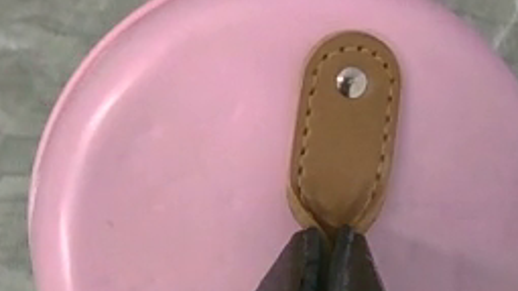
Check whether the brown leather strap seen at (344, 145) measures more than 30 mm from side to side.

nope

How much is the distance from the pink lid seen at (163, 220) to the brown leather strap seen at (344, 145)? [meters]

approx. 0.04 m

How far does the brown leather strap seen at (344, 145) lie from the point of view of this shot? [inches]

approx. 6 in

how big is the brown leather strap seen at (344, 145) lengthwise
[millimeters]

approx. 38 mm

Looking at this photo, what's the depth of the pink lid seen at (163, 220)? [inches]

approx. 6 in

